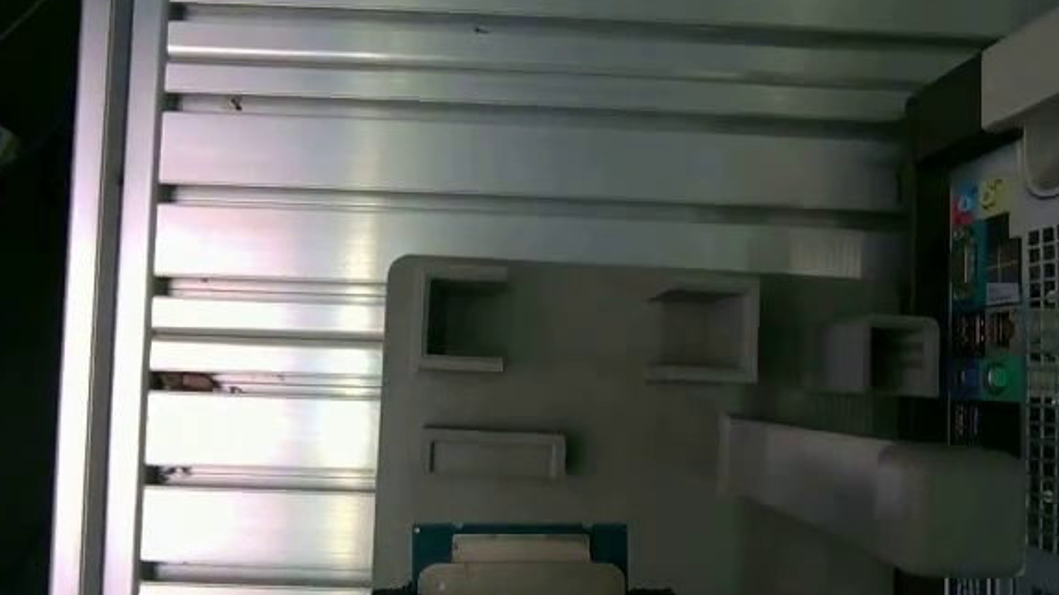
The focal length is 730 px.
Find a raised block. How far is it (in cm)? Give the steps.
Position in the image: (496, 451)
Edges: (426, 450), (565, 457)
Size in the image = sqrt((565 - 426)^2 + (457 - 450)^2) = 139 px
Real size: about 5.5 cm
Depth = focal length * real size / size in the image = 730 * 5.5 / 139 = 28.9 cm
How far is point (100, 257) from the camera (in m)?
0.307
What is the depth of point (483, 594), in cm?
14.3
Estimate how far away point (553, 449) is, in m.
0.291
